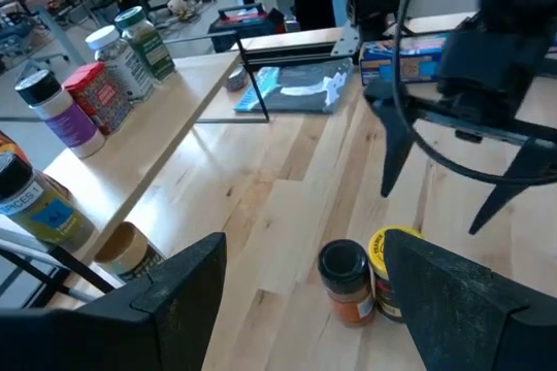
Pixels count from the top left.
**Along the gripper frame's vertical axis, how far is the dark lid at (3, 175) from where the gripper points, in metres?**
down by 0.027 m

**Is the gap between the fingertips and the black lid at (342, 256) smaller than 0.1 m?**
no

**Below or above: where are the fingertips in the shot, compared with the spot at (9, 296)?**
above

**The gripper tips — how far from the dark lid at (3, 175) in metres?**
~0.281 m

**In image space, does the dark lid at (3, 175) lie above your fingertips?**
yes

